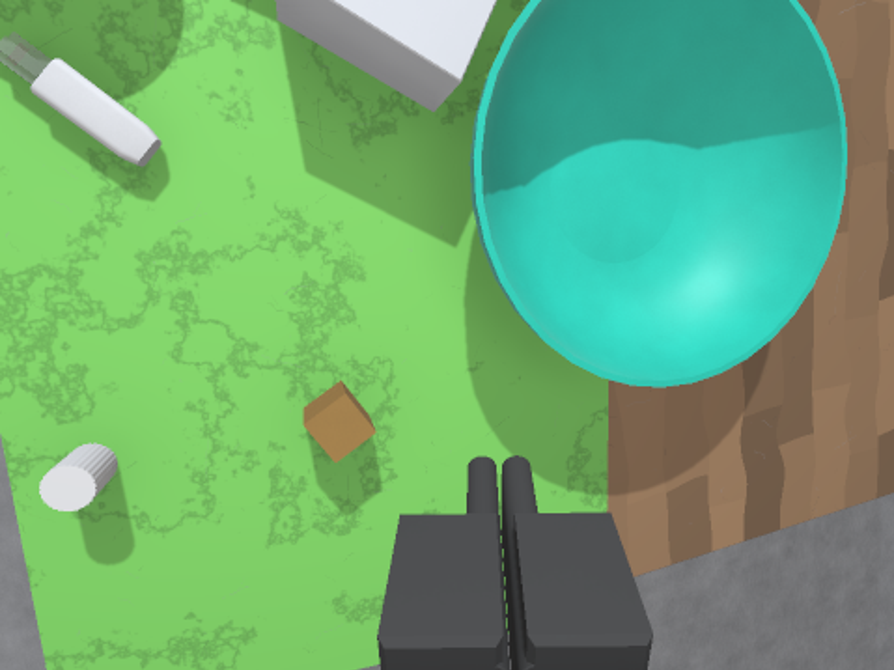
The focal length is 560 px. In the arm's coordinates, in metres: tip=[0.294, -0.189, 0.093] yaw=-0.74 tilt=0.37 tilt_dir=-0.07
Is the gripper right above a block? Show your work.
Block: at (338, 422)
Going straight down, the gripper lands at: (389, 365)
Offset right in the image ≈ -0.026 m
Offset up in the image ≈ -0.019 m
Image right, in the arm's axes = (cos(yaw), sin(yaw)) = (cos(-0.74), sin(-0.74)) = (0.738, -0.674)
Image up, in the arm's axes = (-sin(yaw), cos(yaw)) = (0.674, 0.738)
Move = offset right × image right + offset up × image up = -0.026 × (0.738, -0.674) + (-0.019) × (0.674, 0.738) = (-0.032, 0.004) m
New position = tip + move = (0.294, -0.189) + (-0.032, 0.004) = (0.262, -0.185) m
Length of the move = √((-0.032)² + 0.004²) = 0.032 m
Lined up (within 0.02 m)? 0.032 ≥ 0.02, so no
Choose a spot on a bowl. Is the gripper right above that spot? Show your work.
Bowl: at (659, 178)
Going straight down, the gripper lands at: (389, 365)
Offset right in the image ≈ 0.144 m
Offset up in the image ≈ 0.092 m
Image right, in the arm's axes = (cos(yaw), sin(yaw)) = (cos(-0.74), sin(-0.74)) = (0.738, -0.674)
Image up, in the arm's axes = (-sin(yaw), cos(yaw)) = (0.674, 0.738)
Move = offset right × image right + offset up × image up = 0.144 × (0.738, -0.674) + 0.092 × (0.674, 0.738) = (0.168, -0.029) m
New position = tip + move = (0.294, -0.189) + (0.168, -0.029) = (0.462, -0.218) m
Length of the move = √(0.168² + (-0.029)²) = 0.170 m
Lined up (within 0.02 m)? 0.170 ≥ 0.02, so no
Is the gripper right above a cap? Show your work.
Cap: at (79, 478)
Going straight down, the gripper lands at: (389, 365)
Offset right in the image ≈ -0.125 m
Offset up in the image ≈ -0.033 m
Image right, in the arm's axes = (cos(yaw), sin(yaw)) = (cos(-0.74), sin(-0.74)) = (0.738, -0.674)
Image up, in the arm's axes = (-sin(yaw), cos(yaw)) = (0.674, 0.738)
Move = offset right × image right + offset up × image up = -0.125 × (0.738, -0.674) + (-0.033) × (0.674, 0.738) = (-0.114, 0.060) m
New position = tip + move = (0.294, -0.189) + (-0.114, 0.060) = (0.180, -0.129) m
Length of the move = √((-0.114)² + 0.060²) = 0.129 m
Lined up (within 0.02 m)? 0.129 ≥ 0.02, so no
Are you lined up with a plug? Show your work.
Plug: at (81, 101)
Going straight down, the gripper lands at: (389, 365)
Offset right in the image ≈ -0.113 m
Offset up in the image ≈ 0.108 m
Image right, in the arm's axes = (cos(yaw), sin(yaw)) = (cos(-0.74), sin(-0.74)) = (0.738, -0.674)
Image up, in the arm's axes = (-sin(yaw), cos(yaw)) = (0.674, 0.738)
Move = offset right × image right + offset up × image up = -0.113 × (0.738, -0.674) + 0.108 × (0.674, 0.738) = (-0.011, 0.156) m
New position = tip + move = (0.294, -0.189) + (-0.011, 0.156) = (0.283, -0.033) m
Length of the move = √((-0.011)² + 0.156²) = 0.156 m
Lined up (within 0.02 m)? 0.156 ≥ 0.02, so no
